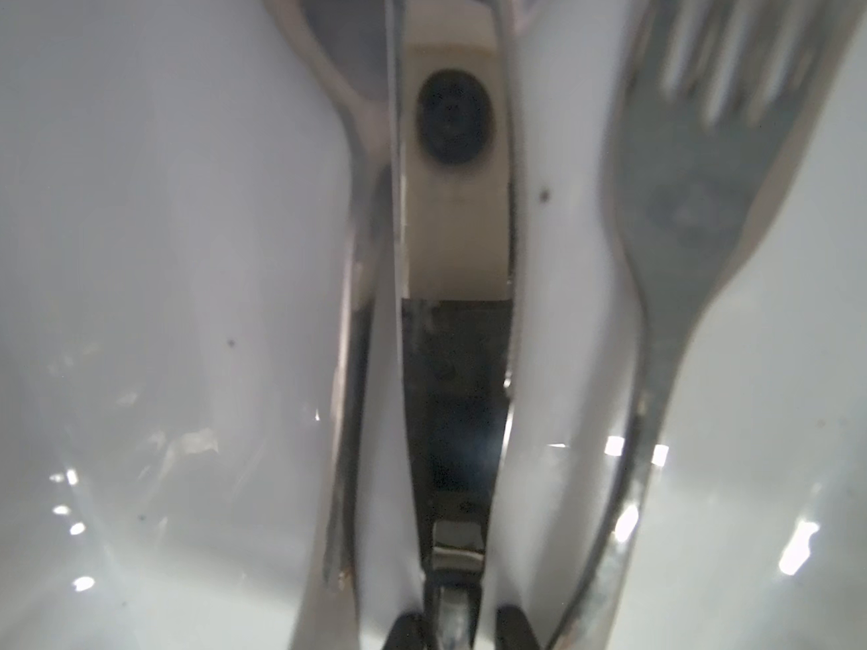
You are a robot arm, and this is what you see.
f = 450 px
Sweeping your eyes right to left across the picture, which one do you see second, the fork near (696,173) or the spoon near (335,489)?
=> the spoon
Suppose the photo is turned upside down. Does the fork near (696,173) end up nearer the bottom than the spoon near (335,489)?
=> yes
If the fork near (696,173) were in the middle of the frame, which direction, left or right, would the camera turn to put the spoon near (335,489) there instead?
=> left
